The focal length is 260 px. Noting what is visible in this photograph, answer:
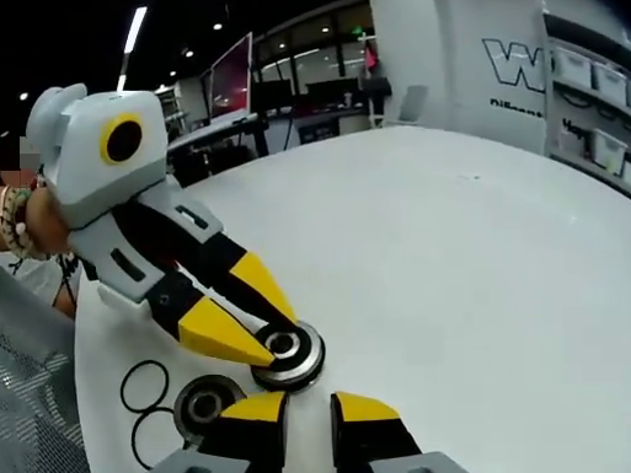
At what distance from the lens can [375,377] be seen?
0.410 feet

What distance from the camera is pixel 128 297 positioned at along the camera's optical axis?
9.6 cm

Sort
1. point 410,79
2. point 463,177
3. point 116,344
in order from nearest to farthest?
point 116,344, point 463,177, point 410,79

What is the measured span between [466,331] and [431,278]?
2.25 inches

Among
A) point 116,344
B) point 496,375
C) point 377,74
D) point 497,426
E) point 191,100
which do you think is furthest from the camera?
point 191,100

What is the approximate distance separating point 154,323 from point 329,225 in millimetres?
200

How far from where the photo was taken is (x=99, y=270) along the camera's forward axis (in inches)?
3.74

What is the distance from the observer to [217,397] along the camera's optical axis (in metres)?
0.103

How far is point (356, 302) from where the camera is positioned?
17.8cm

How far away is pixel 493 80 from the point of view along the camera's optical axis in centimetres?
158.1

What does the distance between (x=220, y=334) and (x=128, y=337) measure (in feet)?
0.445

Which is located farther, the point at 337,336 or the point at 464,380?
the point at 337,336

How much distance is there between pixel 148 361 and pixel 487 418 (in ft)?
0.722

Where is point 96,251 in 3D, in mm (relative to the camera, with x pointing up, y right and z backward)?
(-4, -113, -100)

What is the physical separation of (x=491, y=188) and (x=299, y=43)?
4.045 meters

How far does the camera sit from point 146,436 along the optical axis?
0.093 m

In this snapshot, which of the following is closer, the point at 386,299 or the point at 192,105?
the point at 386,299

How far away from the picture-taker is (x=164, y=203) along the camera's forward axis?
14.3cm

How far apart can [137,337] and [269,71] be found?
444.5 cm

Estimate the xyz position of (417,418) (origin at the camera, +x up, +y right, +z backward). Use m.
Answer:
(-0.089, 0.052, -0.099)

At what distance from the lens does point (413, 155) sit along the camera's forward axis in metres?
0.540

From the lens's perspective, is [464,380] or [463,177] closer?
[464,380]

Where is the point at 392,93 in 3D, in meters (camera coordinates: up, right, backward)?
(1.385, 0.737, -2.154)
